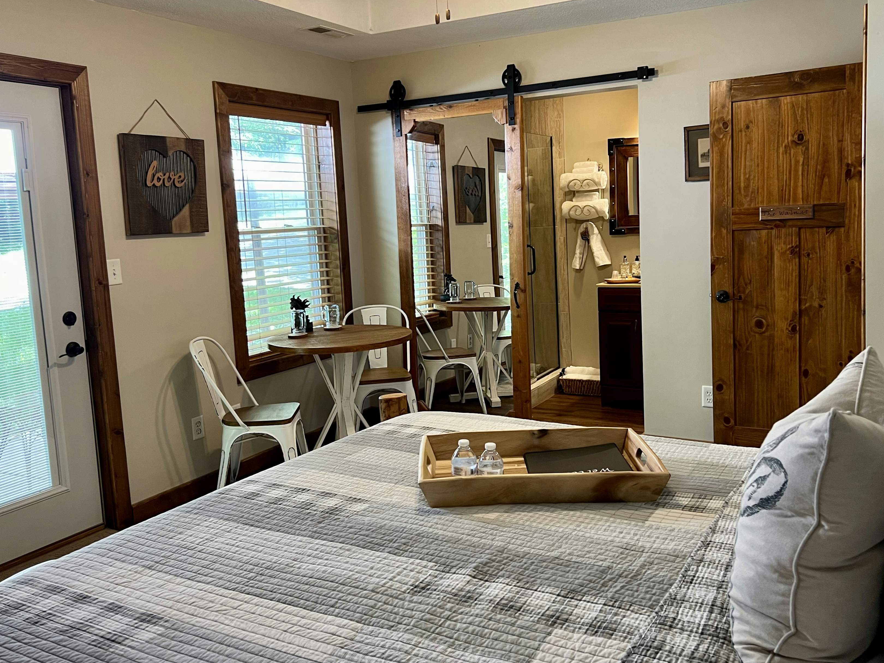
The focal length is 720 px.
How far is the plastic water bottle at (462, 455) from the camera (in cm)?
182.1
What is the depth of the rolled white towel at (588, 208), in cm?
552.0
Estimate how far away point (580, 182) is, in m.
5.496
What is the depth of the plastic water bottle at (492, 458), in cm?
183.0
